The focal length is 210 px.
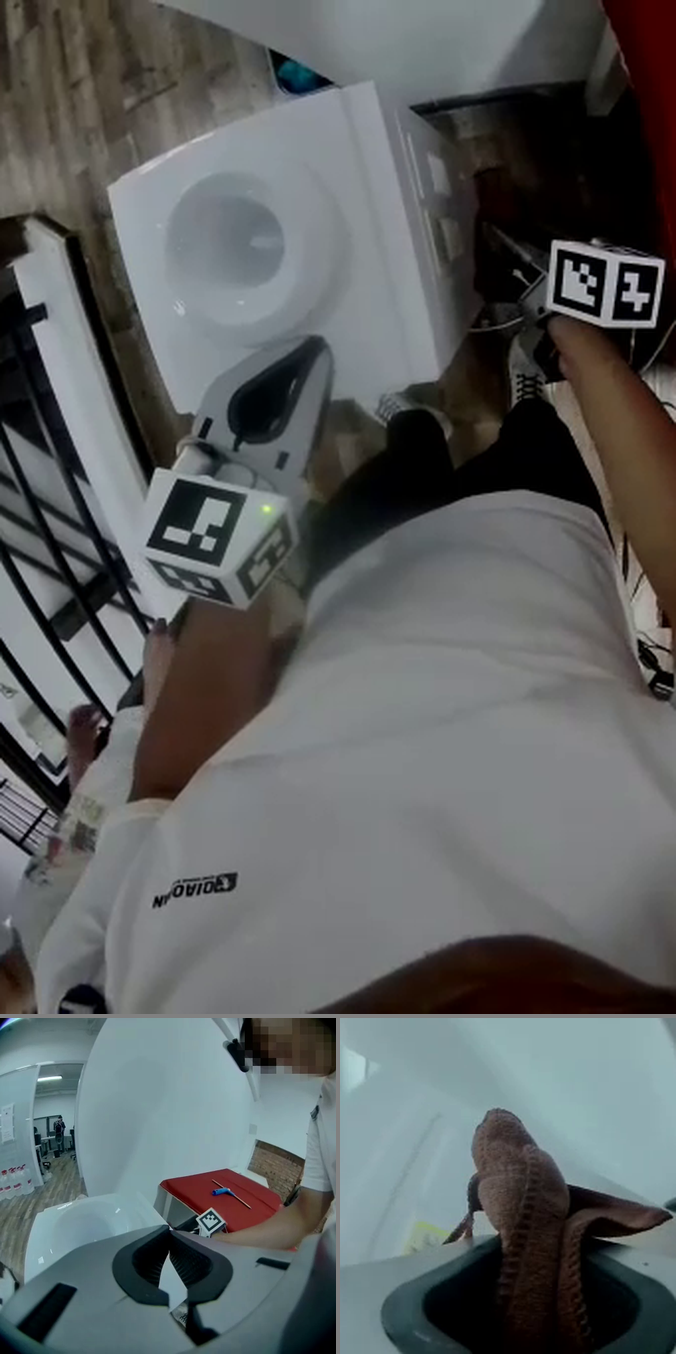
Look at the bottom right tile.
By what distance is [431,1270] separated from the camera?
7.4 cm

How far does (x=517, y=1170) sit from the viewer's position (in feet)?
0.329

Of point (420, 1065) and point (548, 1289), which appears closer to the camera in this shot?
point (548, 1289)

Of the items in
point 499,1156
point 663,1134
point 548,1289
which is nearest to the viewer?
point 548,1289

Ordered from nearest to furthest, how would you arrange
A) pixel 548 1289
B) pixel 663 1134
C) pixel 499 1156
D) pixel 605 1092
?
pixel 548 1289
pixel 499 1156
pixel 605 1092
pixel 663 1134

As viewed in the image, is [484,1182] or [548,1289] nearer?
[548,1289]

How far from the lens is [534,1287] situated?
8.2cm

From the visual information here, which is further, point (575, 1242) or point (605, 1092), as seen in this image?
point (605, 1092)

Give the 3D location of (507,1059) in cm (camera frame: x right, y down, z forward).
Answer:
(-0.5, -20.3, 31.0)

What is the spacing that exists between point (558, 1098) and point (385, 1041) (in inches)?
13.40

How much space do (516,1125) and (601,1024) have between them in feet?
0.866

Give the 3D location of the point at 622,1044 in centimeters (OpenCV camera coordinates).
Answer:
(17.4, -20.8, 25.0)

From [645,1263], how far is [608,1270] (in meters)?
0.014

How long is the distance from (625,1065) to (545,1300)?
350 millimetres

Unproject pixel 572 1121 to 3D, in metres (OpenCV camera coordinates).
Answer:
(0.126, -0.123, 0.392)

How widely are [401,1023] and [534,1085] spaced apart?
0.256 metres

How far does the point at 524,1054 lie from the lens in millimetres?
297

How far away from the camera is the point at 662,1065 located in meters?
0.260

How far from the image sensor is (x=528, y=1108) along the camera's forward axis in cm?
38.5

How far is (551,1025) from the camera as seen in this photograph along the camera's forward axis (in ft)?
0.822

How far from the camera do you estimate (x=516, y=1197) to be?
9.7cm

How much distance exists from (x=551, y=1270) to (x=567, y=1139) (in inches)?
15.20

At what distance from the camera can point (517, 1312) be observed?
0.082 m
